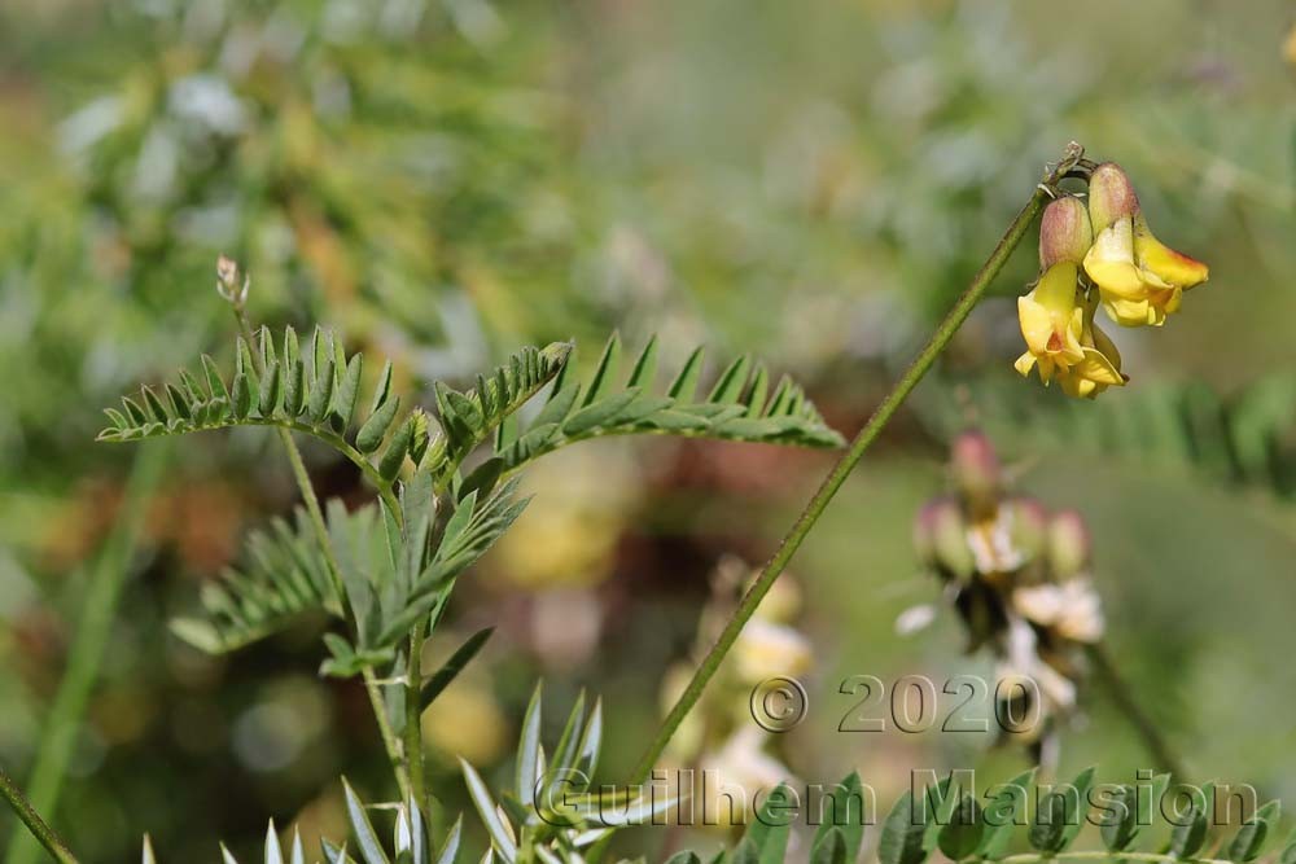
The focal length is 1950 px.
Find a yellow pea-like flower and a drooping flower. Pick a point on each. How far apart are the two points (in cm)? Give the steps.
Yellow pea-like flower: pixel (1133, 255), depth ≈ 14.9 cm
Drooping flower: pixel (1064, 310), depth ≈ 15.0 cm
Gap in the image plane ≈ 0.6 cm
Depth gap = 15.0 - 14.9 = 0.1 cm
Distance = √(gap in the image plane² + depth gap²) = √(0.6² + 0.1²) = 0.6 cm
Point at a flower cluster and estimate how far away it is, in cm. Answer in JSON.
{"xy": [1014, 583], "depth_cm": 20.0}
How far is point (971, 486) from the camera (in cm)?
20.0
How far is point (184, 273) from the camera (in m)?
0.267
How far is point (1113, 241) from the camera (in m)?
0.147
